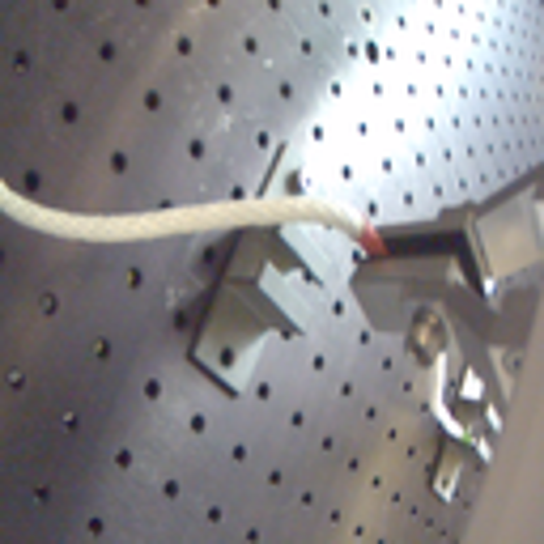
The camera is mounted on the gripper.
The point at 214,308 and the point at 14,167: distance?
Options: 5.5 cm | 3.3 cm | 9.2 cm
9.2 cm
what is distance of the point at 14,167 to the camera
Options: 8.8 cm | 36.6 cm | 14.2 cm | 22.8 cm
14.2 cm
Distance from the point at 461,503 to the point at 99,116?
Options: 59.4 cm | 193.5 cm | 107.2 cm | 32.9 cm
32.9 cm
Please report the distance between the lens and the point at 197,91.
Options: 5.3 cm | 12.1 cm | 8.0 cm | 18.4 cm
18.4 cm
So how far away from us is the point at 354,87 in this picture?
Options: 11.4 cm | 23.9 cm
23.9 cm
